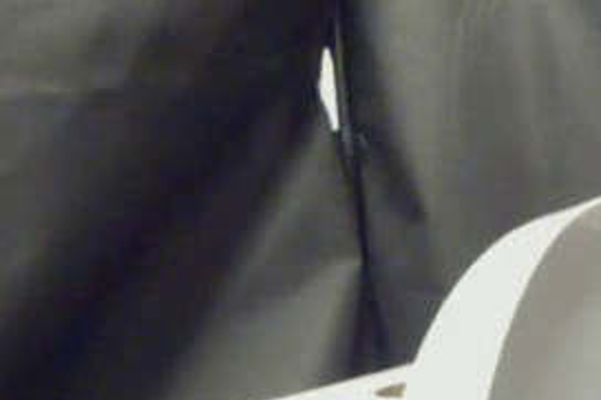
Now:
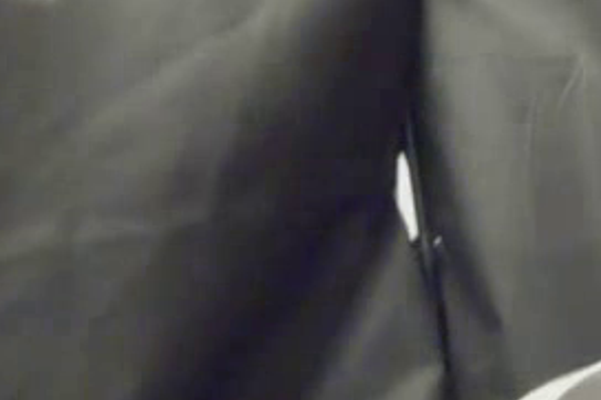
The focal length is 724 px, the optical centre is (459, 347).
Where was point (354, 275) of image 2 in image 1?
[272, 163]
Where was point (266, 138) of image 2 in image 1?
[191, 13]
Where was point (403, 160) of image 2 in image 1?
[328, 54]
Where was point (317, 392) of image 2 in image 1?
[224, 283]
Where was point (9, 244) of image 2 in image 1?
out of view
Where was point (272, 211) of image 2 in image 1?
[191, 88]
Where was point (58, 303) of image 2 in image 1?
out of view
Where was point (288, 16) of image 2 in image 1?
out of view
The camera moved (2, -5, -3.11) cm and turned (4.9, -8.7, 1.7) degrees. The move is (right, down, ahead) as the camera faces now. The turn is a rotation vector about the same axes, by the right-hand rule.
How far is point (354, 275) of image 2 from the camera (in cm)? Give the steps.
Match in image 1: (272, 163)
Lens distortion: too large to triangulate
Estimated depth: about 65.6 cm
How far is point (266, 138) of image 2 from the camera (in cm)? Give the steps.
Match in image 1: (191, 13)
Lens distortion: too large to triangulate
Estimated depth: about 54.7 cm
